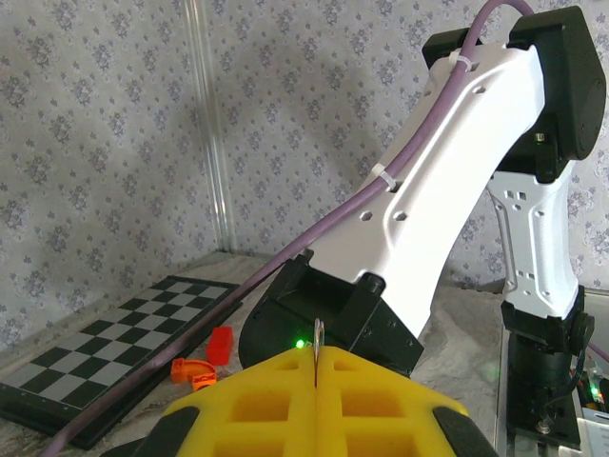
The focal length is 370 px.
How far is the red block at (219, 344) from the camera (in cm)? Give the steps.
Real span: about 6.2 cm
Edges: (219, 327), (219, 365)
Span in pixels = 365 - 327 = 38 px
Distance = focal length * real span / span in pixels = 370 * 6.2 / 38 = 60.4 cm
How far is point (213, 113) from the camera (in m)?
0.981
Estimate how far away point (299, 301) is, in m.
0.189
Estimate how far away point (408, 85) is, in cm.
75.4
